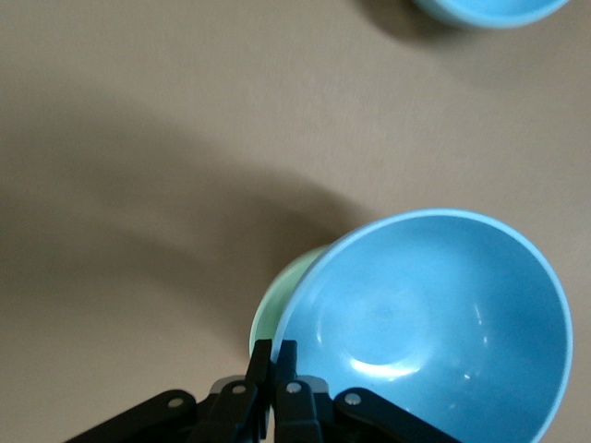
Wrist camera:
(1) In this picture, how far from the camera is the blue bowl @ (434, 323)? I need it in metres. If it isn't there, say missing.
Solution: Around 0.184 m.
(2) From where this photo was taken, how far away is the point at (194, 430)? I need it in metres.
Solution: Approximately 0.090 m.
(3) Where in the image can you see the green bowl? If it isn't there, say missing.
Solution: (282, 291)
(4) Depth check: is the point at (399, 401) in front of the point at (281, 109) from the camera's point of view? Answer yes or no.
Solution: Yes
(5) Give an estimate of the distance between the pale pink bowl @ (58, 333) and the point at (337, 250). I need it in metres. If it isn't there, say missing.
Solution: missing
